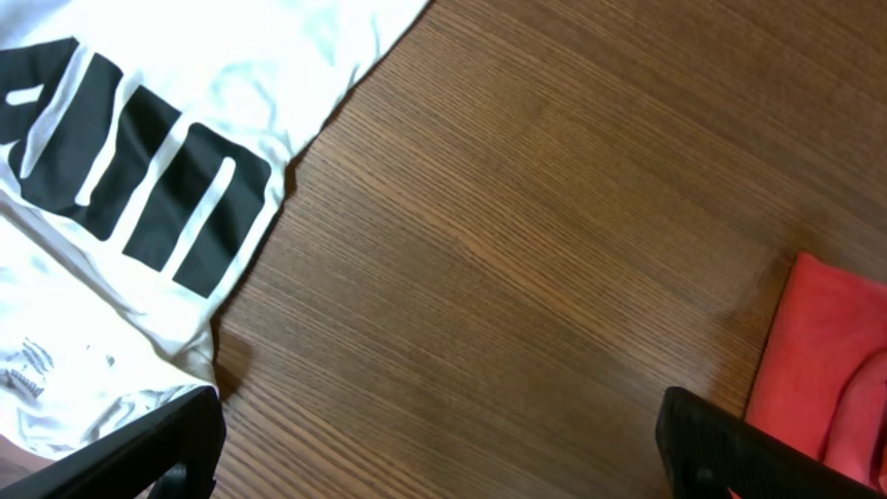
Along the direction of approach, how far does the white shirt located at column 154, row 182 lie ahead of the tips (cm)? Close to 14.7 cm.
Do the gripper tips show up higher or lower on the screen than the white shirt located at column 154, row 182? The gripper tips are lower in the shot.
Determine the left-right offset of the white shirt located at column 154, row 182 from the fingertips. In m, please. My estimate is 0.146 m to the left.
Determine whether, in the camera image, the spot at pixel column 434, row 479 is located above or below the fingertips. In the camera image, the spot at pixel column 434, row 479 is below the fingertips.
